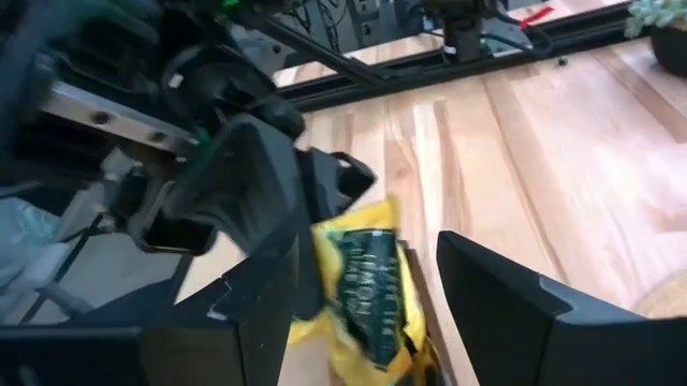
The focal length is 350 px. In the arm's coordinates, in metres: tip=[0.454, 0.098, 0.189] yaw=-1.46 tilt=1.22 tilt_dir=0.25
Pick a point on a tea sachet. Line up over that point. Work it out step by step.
Tea sachet: at (363, 288)
Going straight down, the gripper lands at: (382, 265)
Error right in the image ≈ -0.008 m
Error up in the image ≈ -0.005 m
Image right, in the arm's axes = (cos(yaw), sin(yaw)) = (cos(-1.46), sin(-1.46)) = (0.111, -0.994)
Image up, in the arm's axes = (-sin(yaw), cos(yaw)) = (0.994, 0.111)
Move = error right * image right + error up * image up = -0.008 * (0.111, -0.994) + (-0.005) * (0.994, 0.111) = (-0.006, 0.007) m
Goal = tip + move = (0.454, 0.098) + (-0.006, 0.007) = (0.448, 0.105) m
Length of the move = sqrt((-0.006)^2 + 0.007^2) = 0.009 m
Lined up before moving (within 0.02 m)? 0.009 < 0.02, so yes
